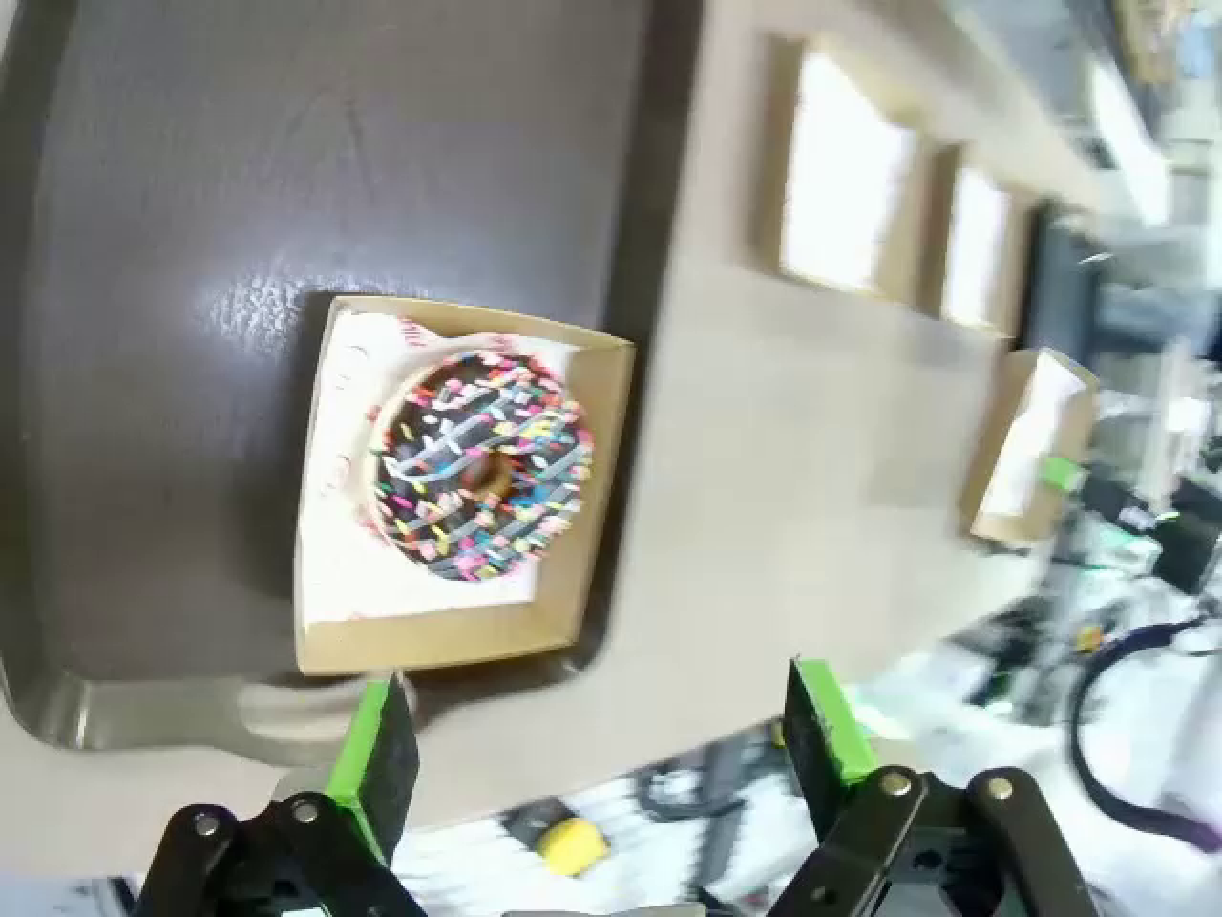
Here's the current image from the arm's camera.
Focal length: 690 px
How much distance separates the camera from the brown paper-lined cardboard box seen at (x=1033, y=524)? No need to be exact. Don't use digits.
fifty centimetres
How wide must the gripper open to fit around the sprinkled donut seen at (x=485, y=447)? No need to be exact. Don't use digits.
nine centimetres
